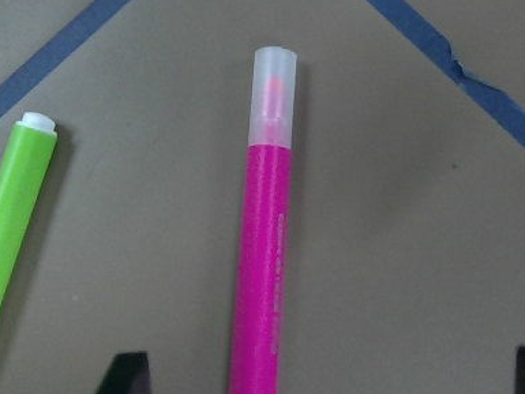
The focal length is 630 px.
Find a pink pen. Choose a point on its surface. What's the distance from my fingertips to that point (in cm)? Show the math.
Where the fingertips would meet: at (329, 368), depth ≈ 16.0 cm
Pink pen: at (269, 153), depth ≈ 21.5 cm
Ahead = object depth - fingertip depth = 21.5 - 16.0 = 5.5 cm
Right of the fingertips ≈ -1.6 cm
Down from the fingertips ≈ -5.4 cm
Total distance = √(ahead² + right² + down²) = √(5.5² + (-1.6)² + (-5.4)²) = 7.9 cm
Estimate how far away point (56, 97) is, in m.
0.239
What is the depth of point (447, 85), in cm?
22.7
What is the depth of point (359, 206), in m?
0.223
